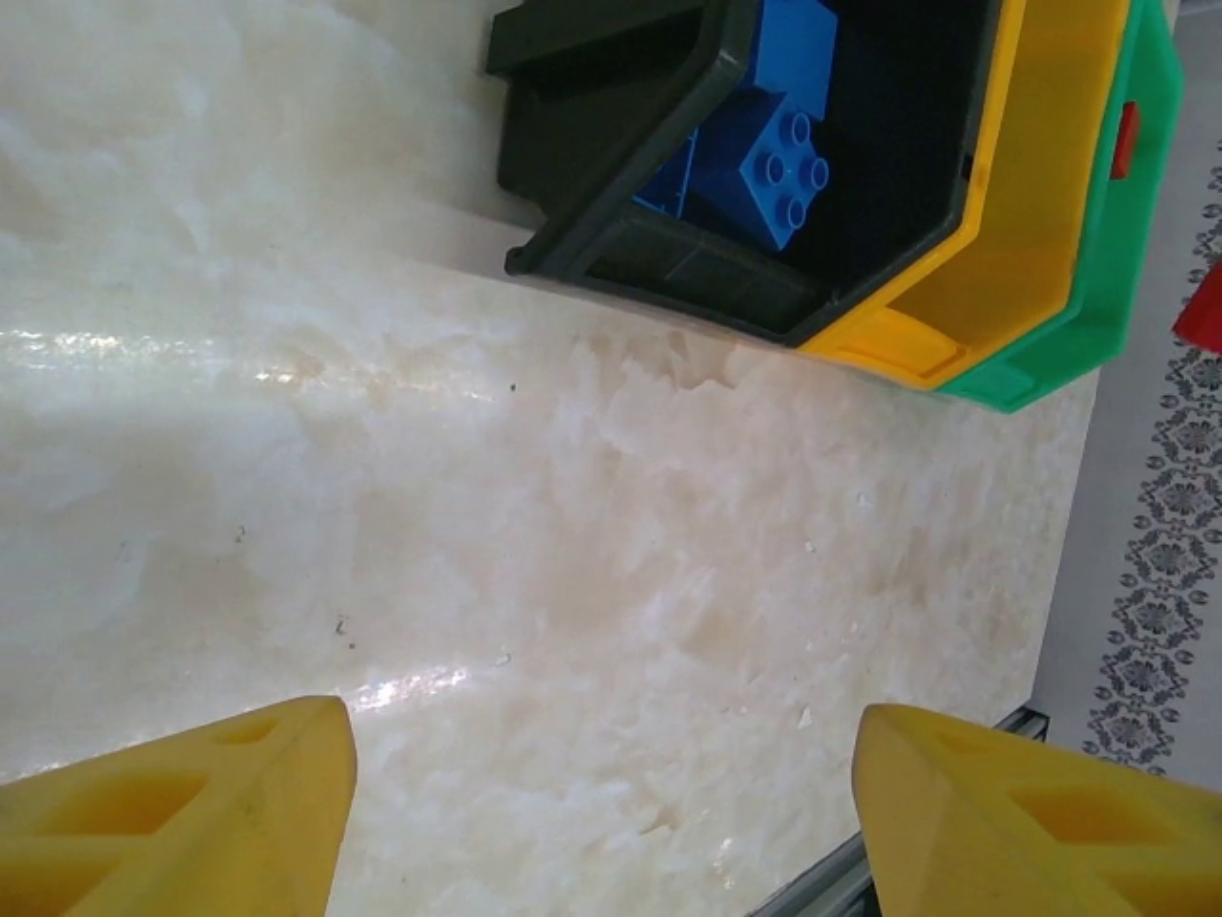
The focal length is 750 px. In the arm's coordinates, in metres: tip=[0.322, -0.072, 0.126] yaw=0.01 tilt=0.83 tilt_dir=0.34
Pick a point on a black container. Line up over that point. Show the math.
Black container: at (613, 77)
Spot straight below the gripper: (249, 542)
Gap right in the picture: about 0.066 m
Gap up in the picture: about 0.101 m
Picture right, in the arm's axes = (cos(yaw), sin(yaw)) = (cos(0.01), sin(0.01)) = (1.000, 0.010)
Picture up, in the arm's axes = (-sin(yaw), cos(yaw)) = (-0.010, 1.000)
Move = gap right * picture right + gap up * picture up = 0.066 * (1.000, 0.010) + 0.101 * (-0.010, 1.000) = (0.065, 0.102) m
Target = tip + move = (0.322, -0.072) + (0.065, 0.102) = (0.387, 0.030) m
Length of the move = sqrt(0.065^2 + 0.102^2) = 0.121 m
Lined up before moving (within 0.02 m)? 0.121 >= 0.02, so no
